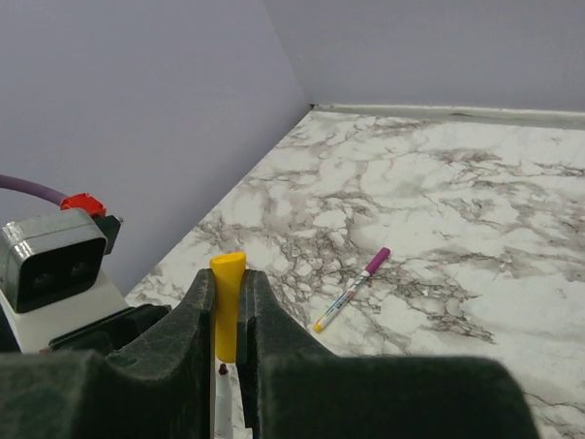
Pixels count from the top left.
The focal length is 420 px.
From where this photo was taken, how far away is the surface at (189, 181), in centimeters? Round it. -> Around 81cm.
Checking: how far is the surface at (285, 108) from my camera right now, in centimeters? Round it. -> The surface at (285, 108) sits about 94cm away.
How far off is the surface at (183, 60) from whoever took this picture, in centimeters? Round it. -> Roughly 75cm.
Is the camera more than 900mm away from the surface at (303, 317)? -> No.
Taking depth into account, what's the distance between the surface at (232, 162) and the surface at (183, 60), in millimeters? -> That's roughly 221mm.
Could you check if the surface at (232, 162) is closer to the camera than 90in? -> Yes.
